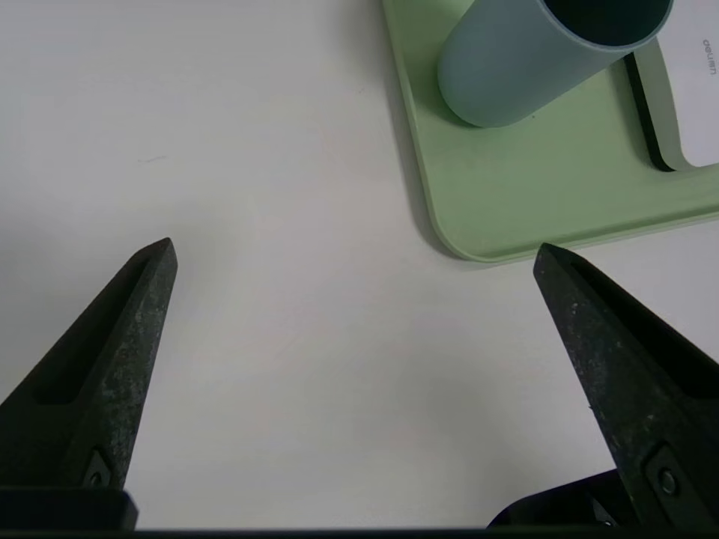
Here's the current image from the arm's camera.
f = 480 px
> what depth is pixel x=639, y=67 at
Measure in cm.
32.8 cm, roughly.
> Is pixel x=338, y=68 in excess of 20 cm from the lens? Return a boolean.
true
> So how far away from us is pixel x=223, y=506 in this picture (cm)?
Around 25.1 cm.
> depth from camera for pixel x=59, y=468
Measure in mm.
Approximately 61 mm.
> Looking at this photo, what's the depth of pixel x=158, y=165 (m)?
0.260 m.
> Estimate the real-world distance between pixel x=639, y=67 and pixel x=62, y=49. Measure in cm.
About 35.4 cm apart.
